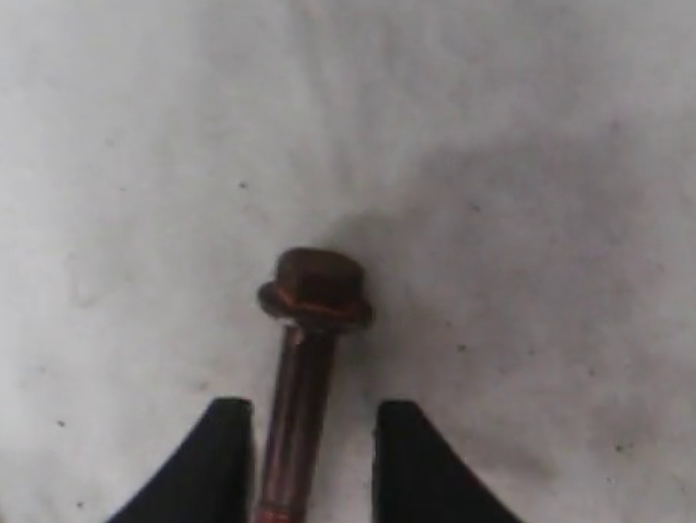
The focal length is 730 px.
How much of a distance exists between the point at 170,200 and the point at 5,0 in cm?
5.4

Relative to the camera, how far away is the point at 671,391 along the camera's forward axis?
12.4 centimetres

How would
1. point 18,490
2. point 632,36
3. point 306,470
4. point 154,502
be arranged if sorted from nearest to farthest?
point 154,502
point 632,36
point 306,470
point 18,490

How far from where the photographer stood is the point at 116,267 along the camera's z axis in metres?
0.15

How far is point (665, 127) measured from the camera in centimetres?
11.6

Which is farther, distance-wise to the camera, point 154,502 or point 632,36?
point 632,36

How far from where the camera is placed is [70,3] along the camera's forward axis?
0.467 ft

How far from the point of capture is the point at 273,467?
0.14m

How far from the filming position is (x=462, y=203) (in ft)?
0.42

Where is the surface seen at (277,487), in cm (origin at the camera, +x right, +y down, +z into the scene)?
(-1.3, 4.1, 13.4)

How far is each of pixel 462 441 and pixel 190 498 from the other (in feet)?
0.22

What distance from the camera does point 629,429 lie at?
0.417 ft

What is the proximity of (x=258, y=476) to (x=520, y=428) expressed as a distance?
0.170 ft

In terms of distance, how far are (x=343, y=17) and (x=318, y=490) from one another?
90mm

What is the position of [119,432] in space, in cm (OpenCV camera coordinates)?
(-5.0, 3.7, 16.0)

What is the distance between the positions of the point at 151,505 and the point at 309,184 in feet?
0.23

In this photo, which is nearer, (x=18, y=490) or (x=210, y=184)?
(x=210, y=184)

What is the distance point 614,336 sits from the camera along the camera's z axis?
0.12m

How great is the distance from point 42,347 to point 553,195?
4.45 inches

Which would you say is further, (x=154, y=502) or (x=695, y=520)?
(x=695, y=520)

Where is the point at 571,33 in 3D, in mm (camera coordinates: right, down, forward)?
(35, -36, 117)

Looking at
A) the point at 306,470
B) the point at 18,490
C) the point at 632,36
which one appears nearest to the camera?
the point at 632,36

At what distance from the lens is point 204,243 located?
0.473 feet
